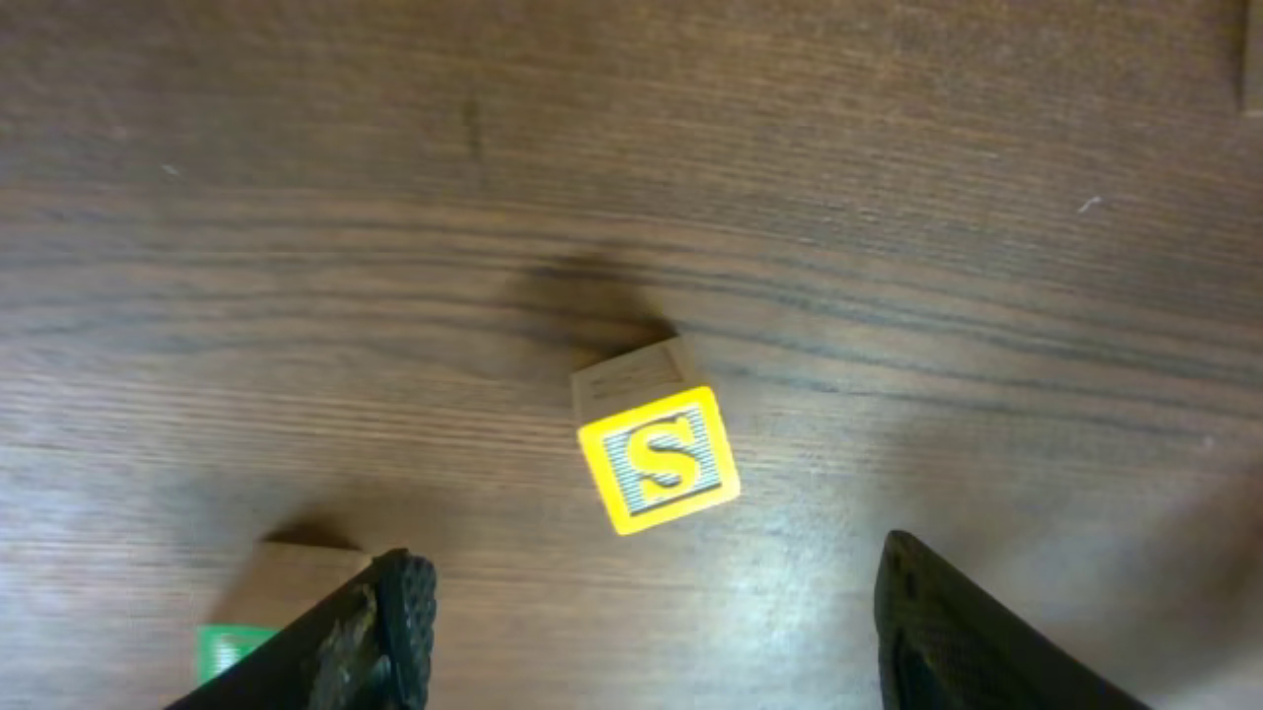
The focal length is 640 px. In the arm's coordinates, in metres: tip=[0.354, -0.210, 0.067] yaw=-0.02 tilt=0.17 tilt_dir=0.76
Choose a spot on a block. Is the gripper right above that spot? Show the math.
Block: pixel (646, 405)
Going straight down, the gripper lands at: (602, 445)
Gap right in the image ≈ 0.009 m
Gap up in the image ≈ 0.009 m
Image right, in the arm's axes = (cos(yaw), sin(yaw)) = (cos(-0.02), sin(-0.02)) = (1.000, -0.020)
Image up, in the arm's axes = (-sin(yaw), cos(yaw)) = (0.020, 1.000)
Move = gap right × image right + gap up × image up = 0.009 × (1.000, -0.020) + 0.009 × (0.020, 1.000) = (0.009, 0.009) m
Target = tip + move = (0.354, -0.210) + (0.009, 0.009) = (0.363, -0.201) m
Distance to move = √(0.009² + 0.009²) = 0.013 m
Lined up (within 0.02 m)? 0.013 < 0.02, so yes
